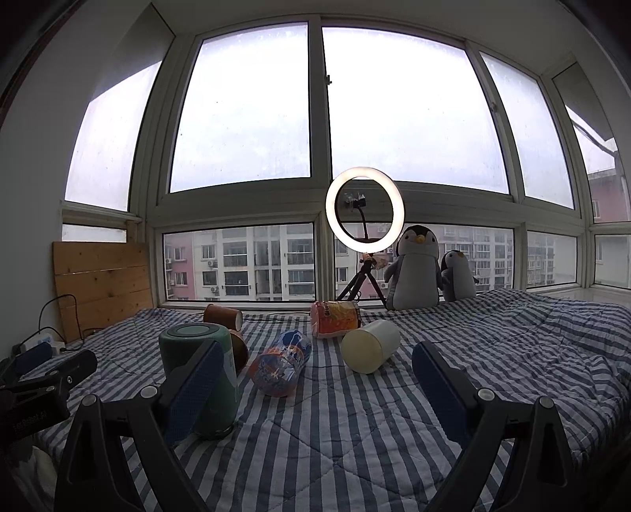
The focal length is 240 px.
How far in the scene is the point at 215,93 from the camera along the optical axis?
31.57 inches

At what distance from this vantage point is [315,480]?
6.14 inches

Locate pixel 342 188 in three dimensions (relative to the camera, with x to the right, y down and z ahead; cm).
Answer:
(8.3, -26.8, 73.1)

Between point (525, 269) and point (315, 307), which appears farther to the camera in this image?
point (525, 269)

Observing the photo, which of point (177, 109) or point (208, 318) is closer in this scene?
point (208, 318)

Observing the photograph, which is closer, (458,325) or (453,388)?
(453,388)

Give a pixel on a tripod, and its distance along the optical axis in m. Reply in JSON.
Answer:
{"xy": [364, 212], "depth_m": 0.783}

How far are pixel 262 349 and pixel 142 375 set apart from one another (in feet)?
0.829

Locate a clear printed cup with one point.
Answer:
(281, 362)

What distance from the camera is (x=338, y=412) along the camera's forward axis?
0.863 feet

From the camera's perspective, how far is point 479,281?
0.885 meters

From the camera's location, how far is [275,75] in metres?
0.792

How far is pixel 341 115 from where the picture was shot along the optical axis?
2.707ft

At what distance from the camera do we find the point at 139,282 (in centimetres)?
76.4

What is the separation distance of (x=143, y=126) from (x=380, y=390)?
1.278 meters

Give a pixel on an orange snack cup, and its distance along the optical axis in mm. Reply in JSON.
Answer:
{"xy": [335, 318], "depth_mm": 518}

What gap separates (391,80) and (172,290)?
4.433 ft

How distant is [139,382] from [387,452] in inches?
14.78

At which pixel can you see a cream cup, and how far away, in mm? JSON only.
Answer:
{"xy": [370, 345], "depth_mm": 358}

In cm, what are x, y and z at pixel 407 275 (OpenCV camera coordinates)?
(30.0, 0.6, 76.3)

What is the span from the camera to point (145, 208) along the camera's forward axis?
81.4cm
